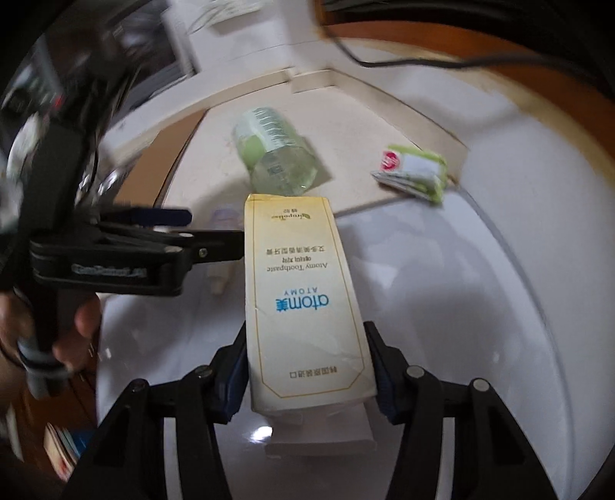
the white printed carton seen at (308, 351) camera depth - 9 cm
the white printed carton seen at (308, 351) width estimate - 5 cm
